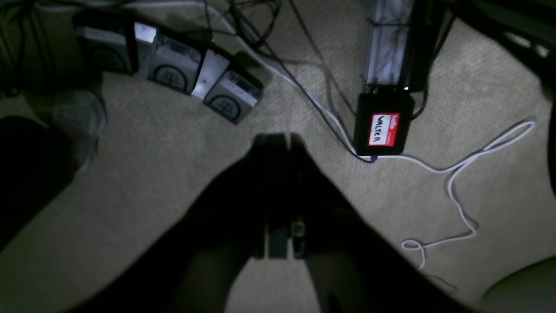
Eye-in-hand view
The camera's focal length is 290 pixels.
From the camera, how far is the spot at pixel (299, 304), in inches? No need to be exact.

Roughly 46in.

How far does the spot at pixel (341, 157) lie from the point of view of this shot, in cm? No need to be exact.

The spot at pixel (341, 157) sits about 75cm away.

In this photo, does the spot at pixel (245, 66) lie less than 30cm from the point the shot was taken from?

No.

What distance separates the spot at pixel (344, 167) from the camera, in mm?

Roughly 769mm.

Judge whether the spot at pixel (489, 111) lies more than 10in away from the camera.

Yes.

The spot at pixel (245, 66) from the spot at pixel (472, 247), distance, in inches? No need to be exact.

It comes to 36in.

